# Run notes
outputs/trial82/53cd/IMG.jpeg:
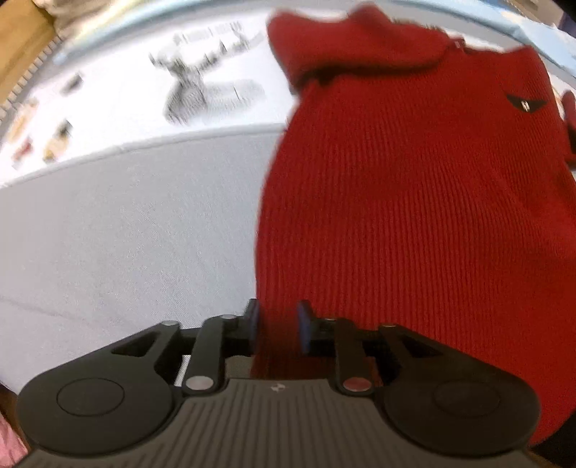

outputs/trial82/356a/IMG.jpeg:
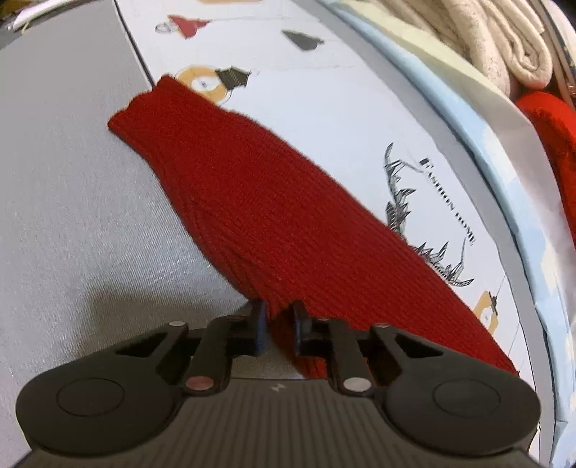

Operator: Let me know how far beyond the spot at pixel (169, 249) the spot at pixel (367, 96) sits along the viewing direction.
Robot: ~13.3 cm.
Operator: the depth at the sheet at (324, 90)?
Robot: ~27.0 cm.
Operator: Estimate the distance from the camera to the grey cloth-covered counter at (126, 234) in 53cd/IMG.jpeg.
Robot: ~22.7 cm.
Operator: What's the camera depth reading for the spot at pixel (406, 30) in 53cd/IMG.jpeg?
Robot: ~29.0 cm.
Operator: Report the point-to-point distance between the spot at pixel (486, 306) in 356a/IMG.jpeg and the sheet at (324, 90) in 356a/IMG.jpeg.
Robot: ~33.0 cm.
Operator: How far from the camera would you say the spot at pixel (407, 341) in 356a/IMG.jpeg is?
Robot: ~8.3 cm.
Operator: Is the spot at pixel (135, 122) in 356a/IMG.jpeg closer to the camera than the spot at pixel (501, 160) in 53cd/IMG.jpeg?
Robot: Yes.
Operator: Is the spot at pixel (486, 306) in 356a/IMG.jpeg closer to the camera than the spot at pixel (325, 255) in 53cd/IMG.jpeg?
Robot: No.
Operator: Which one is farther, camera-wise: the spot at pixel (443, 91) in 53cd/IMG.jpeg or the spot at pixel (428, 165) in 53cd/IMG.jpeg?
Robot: The spot at pixel (443, 91) in 53cd/IMG.jpeg.
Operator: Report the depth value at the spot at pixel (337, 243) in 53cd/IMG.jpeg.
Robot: ~18.3 cm.
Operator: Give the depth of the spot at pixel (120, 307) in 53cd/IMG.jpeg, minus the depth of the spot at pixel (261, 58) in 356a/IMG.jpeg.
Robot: -5.1 cm.
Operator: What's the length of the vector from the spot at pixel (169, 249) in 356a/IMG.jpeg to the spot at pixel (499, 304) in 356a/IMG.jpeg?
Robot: ~39.9 cm.
